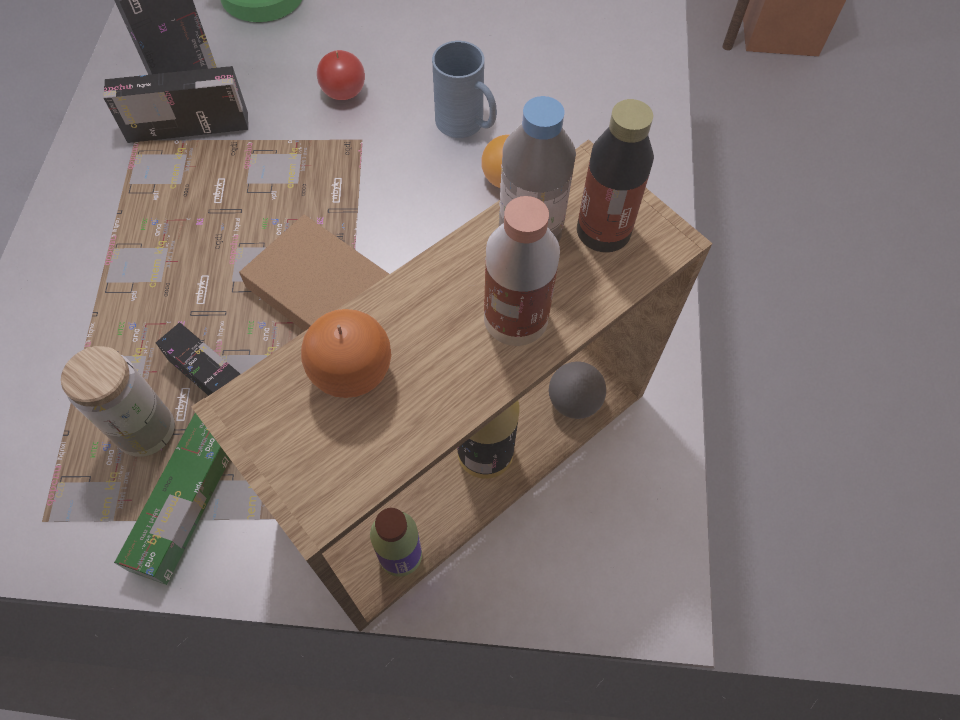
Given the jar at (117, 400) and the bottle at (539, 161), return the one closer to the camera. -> Between the bottle at (539, 161) and the jar at (117, 400), the nearer to the camera turns out to be the bottle.
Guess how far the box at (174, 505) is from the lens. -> The z-distance from the camera to the box at (174, 505) is 86.0 cm.
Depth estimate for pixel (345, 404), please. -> From where the picture was taken, pixel (345, 404) is about 61.9 cm away.
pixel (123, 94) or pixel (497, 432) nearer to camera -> Between pixel (123, 94) and pixel (497, 432), the one more in the foreground is pixel (497, 432).
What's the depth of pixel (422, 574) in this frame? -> As far as I can tell, pixel (422, 574) is 85.8 cm from the camera.
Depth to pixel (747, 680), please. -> The range from the camera to pixel (747, 680) is 30.8 cm.
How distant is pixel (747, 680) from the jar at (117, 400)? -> Pixel (747, 680) lies at a distance from the jar at (117, 400) of about 69.7 cm.
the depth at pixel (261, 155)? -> Seen from the camera, pixel (261, 155) lies at a depth of 114.1 cm.
